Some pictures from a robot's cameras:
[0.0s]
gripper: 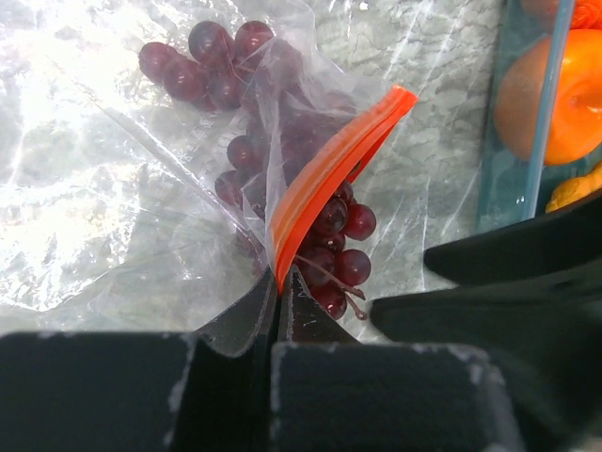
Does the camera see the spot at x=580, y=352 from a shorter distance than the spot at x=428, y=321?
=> yes
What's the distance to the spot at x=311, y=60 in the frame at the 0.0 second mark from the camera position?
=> 225 millimetres
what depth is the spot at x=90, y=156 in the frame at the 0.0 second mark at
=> 204 millimetres
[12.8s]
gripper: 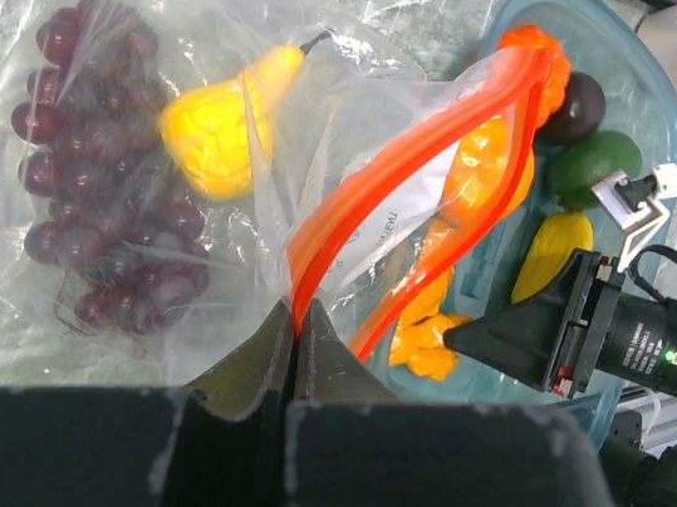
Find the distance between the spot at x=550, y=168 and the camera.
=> 444 millimetres
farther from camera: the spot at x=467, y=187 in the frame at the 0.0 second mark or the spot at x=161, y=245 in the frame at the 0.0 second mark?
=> the spot at x=467, y=187 in the frame at the 0.0 second mark
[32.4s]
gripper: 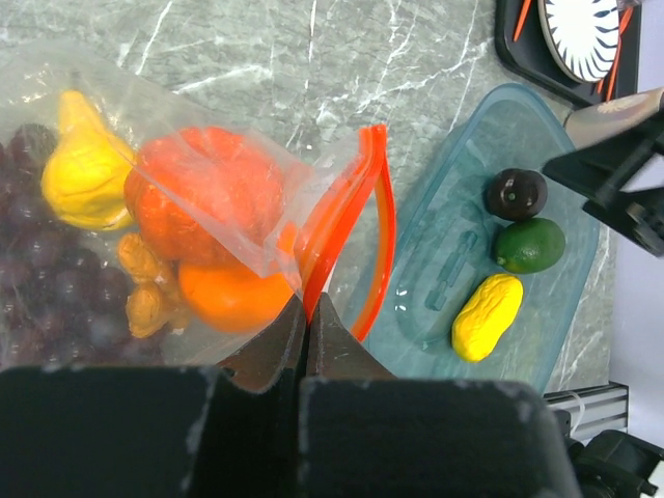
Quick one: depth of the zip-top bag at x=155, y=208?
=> 215 millimetres
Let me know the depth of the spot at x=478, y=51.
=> 485 millimetres
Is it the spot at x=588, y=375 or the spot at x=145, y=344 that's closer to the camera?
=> the spot at x=145, y=344
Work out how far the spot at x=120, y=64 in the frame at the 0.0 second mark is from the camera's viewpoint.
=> 197 millimetres
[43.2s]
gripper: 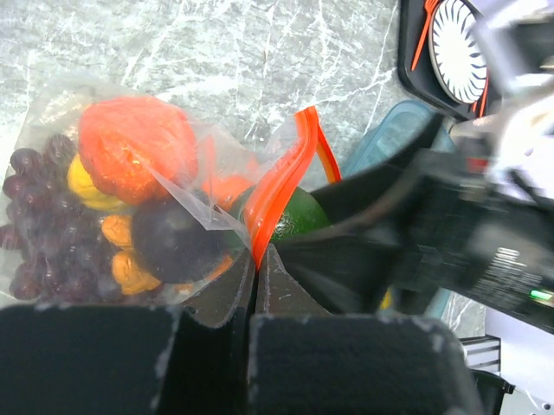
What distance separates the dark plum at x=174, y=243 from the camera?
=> 221 millimetres
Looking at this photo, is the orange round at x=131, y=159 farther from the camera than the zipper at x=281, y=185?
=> yes
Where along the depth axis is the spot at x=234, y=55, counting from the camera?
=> 393 millimetres
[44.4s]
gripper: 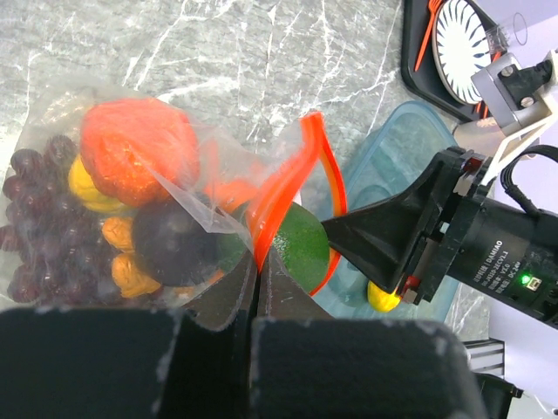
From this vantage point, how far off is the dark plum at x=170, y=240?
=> 218 millimetres
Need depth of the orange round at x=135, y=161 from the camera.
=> 213 millimetres
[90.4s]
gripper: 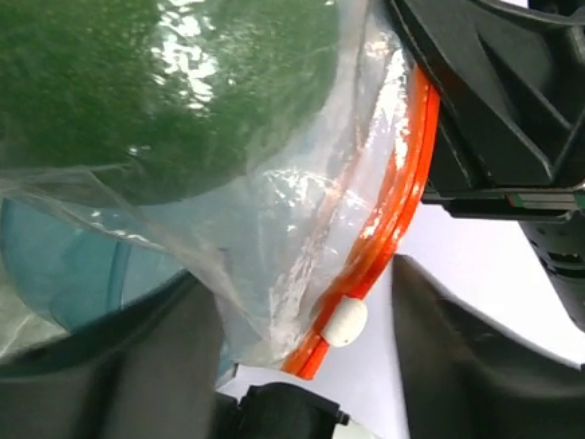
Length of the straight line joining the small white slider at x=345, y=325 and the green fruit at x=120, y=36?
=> 91 millimetres
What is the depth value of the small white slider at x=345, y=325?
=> 143 millimetres
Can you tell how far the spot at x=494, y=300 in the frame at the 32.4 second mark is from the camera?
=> 447 millimetres
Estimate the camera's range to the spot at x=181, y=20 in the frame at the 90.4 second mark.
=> 92 millimetres
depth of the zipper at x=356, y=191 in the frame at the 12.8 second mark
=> 135 millimetres
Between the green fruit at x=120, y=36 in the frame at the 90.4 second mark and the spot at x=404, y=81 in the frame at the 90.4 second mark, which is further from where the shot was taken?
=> the spot at x=404, y=81 in the frame at the 90.4 second mark
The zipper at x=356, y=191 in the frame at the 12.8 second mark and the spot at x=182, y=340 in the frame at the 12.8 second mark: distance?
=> 191 millimetres
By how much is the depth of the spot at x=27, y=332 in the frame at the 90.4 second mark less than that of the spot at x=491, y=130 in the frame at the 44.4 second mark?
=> 316 millimetres
